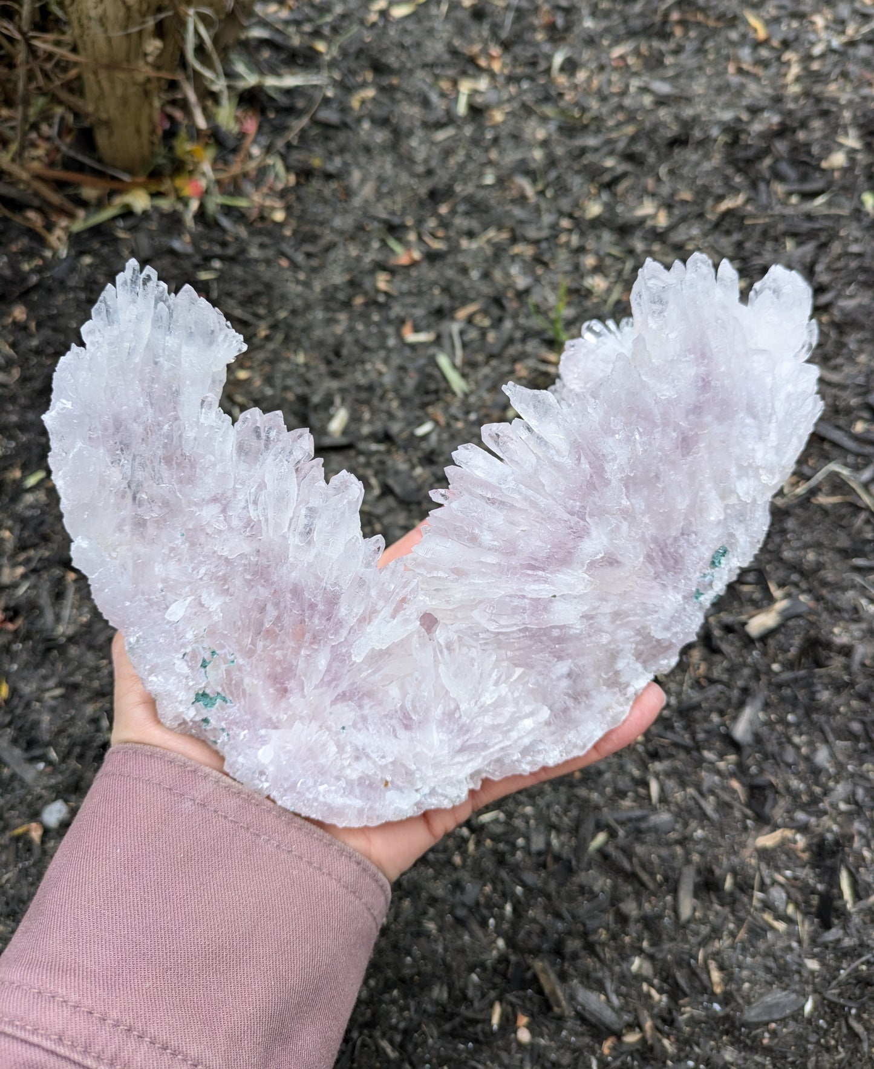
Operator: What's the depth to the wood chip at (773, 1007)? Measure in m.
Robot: Somewhere near 0.987 m.
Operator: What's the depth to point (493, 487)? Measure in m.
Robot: Somewhere near 0.776 m.
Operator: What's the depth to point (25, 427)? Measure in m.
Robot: Somewhere near 1.085 m.
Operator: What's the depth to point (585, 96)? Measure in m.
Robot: Somewhere near 1.245 m.
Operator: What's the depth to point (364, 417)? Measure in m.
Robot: Somewhere near 1.144 m.
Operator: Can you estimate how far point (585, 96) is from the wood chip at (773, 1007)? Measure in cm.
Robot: It comes to 76.6 cm.
